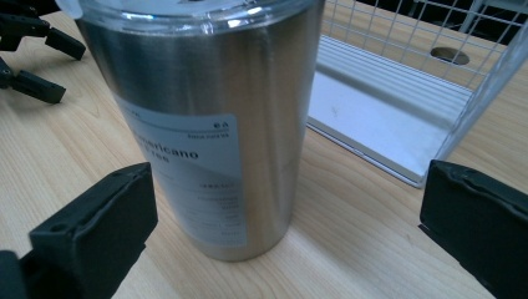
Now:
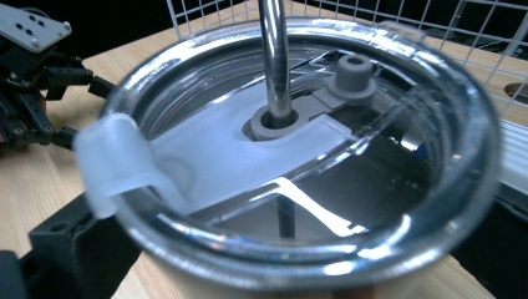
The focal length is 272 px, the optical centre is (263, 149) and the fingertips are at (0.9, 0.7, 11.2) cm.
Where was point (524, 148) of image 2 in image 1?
[430, 90]
